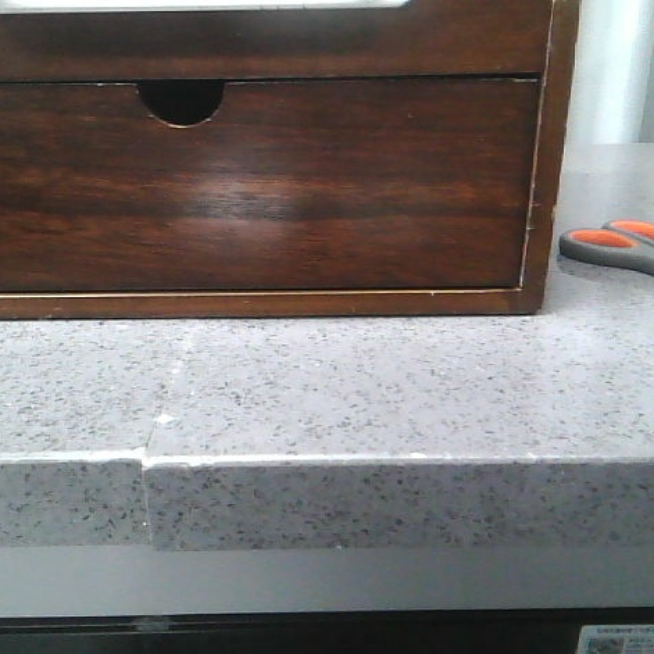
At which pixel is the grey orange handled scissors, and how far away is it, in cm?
(614, 243), 43.4 cm
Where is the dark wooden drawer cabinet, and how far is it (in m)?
(410, 161), 0.318 m
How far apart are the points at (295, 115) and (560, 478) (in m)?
0.192
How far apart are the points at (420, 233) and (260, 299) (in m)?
0.086
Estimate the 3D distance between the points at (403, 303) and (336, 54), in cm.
12.1
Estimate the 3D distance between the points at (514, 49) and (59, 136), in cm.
21.0
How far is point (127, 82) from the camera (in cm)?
30.6
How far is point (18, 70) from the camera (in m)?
0.304
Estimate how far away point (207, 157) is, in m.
0.318
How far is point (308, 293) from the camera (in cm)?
34.5
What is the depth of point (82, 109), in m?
0.311
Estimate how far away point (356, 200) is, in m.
0.326
